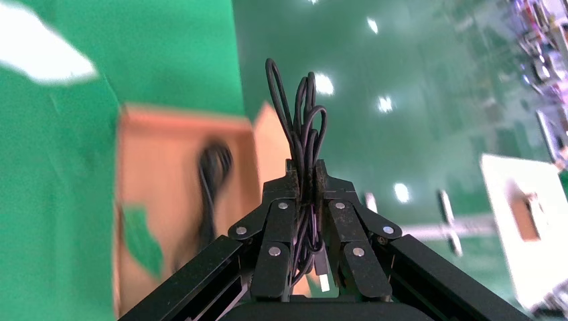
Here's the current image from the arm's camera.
Q1. How far is point (477,299) located from point (186,204) in m?
A1. 0.390

Q2. the depth at point (186,204) in m?
A2. 0.414

Q3. In this picture, how far from the camera is point (318,303) in m?
A3. 0.068

Q4. Point (216,19) to point (406,18), how far in m?
A4. 0.826

Q5. For this image, determine the depth of point (406,18). Measure in m.
A5. 1.068

Q6. From where the camera stands, is point (218,164) or point (216,19) closer?
A6. point (218,164)

Q7. What's the depth of point (477,299) in this frame in m?
A7. 0.073

